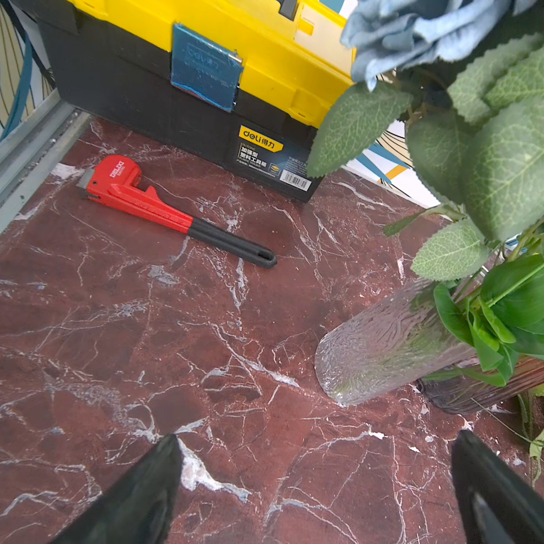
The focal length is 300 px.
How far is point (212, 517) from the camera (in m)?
0.259
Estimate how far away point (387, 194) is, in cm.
57.7
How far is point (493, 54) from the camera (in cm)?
10.0
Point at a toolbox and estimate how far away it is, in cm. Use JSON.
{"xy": [146, 89], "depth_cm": 34.2}
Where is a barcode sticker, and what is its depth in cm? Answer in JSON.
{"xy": [295, 179], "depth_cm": 42.5}
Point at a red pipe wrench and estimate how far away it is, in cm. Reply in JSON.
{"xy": [137, 197], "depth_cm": 34.2}
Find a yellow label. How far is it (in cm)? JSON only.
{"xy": [260, 138], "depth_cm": 37.9}
